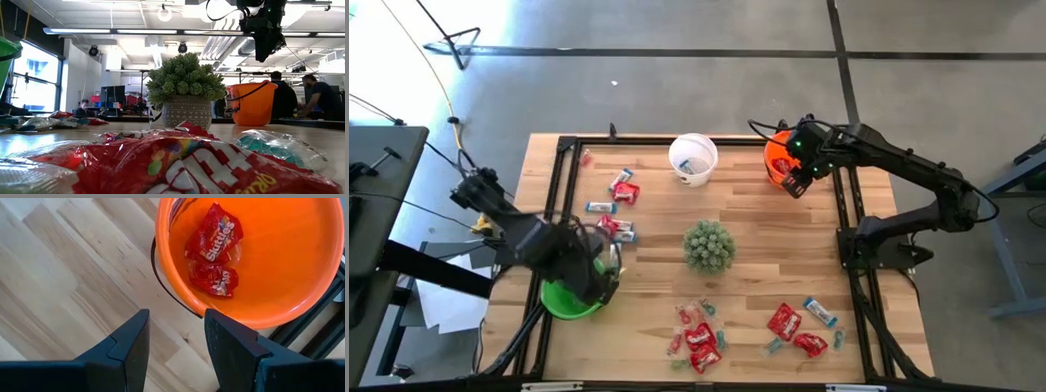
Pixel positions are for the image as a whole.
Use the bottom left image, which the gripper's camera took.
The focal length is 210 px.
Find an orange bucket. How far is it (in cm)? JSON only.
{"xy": [311, 262], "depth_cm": 20.3}
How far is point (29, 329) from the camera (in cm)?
29.2
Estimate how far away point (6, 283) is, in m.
0.29
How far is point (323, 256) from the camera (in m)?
0.19
